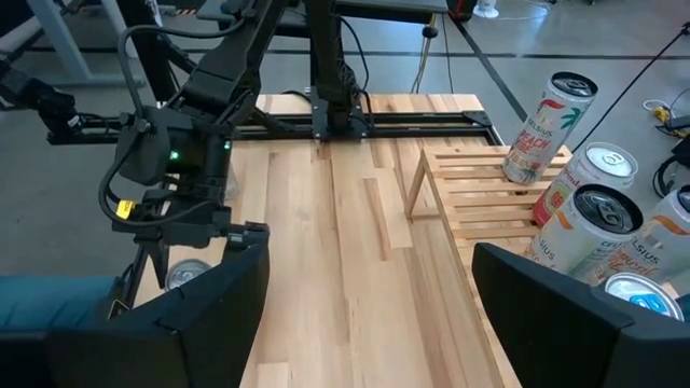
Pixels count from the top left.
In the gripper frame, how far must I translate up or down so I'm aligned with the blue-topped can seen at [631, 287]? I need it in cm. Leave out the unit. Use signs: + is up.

-10.7

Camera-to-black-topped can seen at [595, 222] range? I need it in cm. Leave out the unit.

28.5

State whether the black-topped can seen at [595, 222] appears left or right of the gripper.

right

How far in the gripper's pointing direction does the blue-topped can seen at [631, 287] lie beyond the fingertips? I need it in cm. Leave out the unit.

13.4

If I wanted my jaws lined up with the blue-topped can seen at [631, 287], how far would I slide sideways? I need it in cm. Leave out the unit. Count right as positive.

21.7

